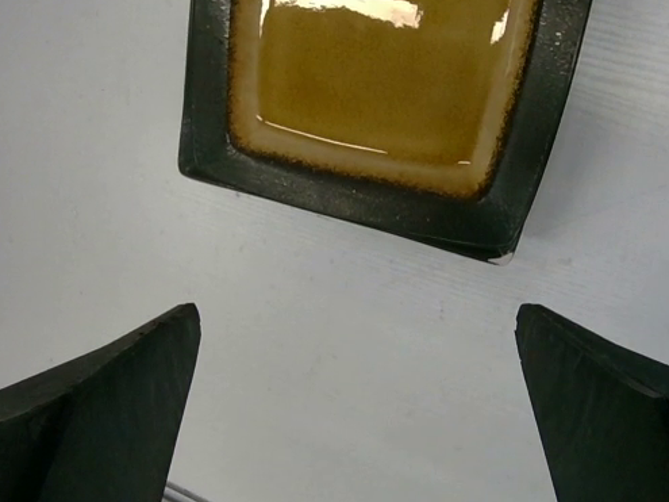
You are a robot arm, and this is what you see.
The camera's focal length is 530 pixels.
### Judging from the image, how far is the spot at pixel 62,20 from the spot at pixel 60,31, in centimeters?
I get 0.8 centimeters.

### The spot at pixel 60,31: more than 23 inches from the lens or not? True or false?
false

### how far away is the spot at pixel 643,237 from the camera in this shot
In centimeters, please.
I'd estimate 28.2 centimeters.

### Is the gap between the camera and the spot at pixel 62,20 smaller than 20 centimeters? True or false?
false

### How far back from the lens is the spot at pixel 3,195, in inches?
About 17.2 inches from the camera.

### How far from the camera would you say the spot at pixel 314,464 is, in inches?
Close to 15.9 inches.

